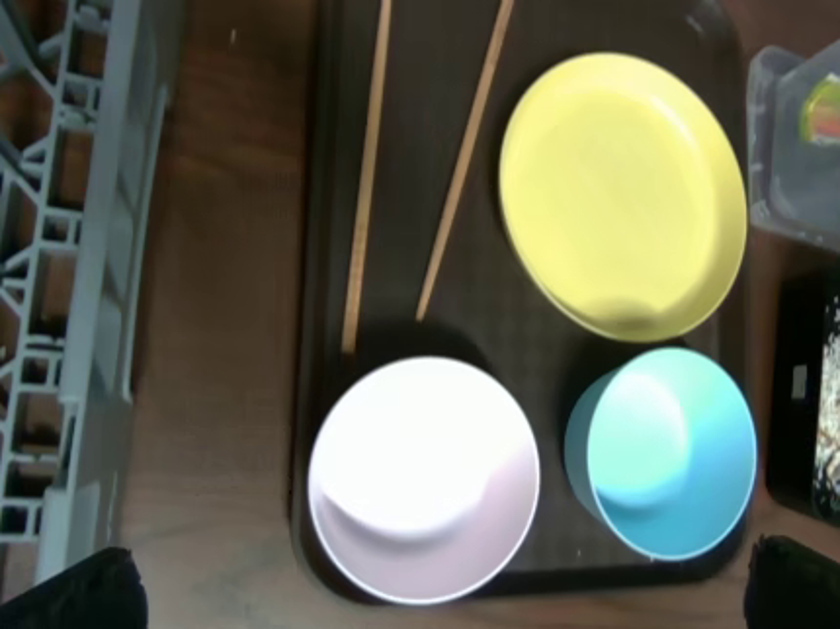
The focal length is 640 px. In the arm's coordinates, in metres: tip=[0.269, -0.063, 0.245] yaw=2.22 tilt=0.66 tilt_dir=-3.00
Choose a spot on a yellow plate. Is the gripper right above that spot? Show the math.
Yellow plate: at (622, 202)
Where the gripper would land: (259, 465)
Offset right in the image ~ 0.223 m
Offset up in the image ~ 0.168 m
Image right, in the arm's axes = (cos(yaw), sin(yaw)) = (cos(2.22), sin(2.22)) = (-0.605, 0.797)
Image up, in the arm's axes = (-sin(yaw), cos(yaw)) = (-0.797, -0.605)
Move = offset right * image right + offset up * image up = 0.223 * (-0.605, 0.797) + 0.168 * (-0.797, -0.605) = (-0.269, 0.076) m
Target = tip + move = (0.269, -0.063) + (-0.269, 0.076) = (0.000, 0.013) m
Distance to move = sqrt((-0.269)**2 + 0.076**2) = 0.280 m
Lined up (within 0.02 m)? 0.280 >= 0.02, so no
